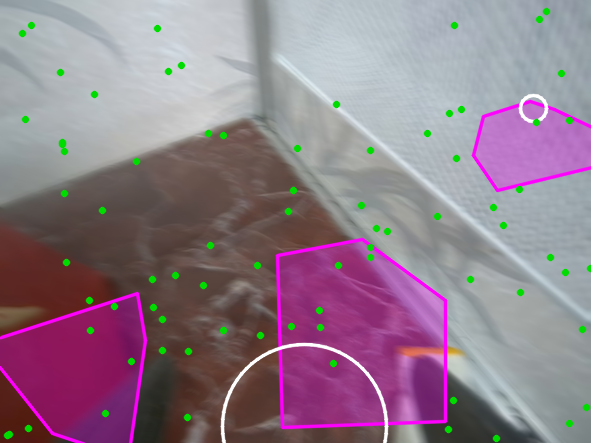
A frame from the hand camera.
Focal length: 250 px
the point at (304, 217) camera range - 415 millimeters
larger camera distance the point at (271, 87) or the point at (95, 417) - The point at (271, 87)
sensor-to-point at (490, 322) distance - 321 millimeters
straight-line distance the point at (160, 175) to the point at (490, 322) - 554 millimeters
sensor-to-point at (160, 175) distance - 456 millimeters
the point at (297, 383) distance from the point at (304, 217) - 222 millimeters
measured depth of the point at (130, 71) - 423 millimeters
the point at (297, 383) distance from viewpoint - 285 millimeters
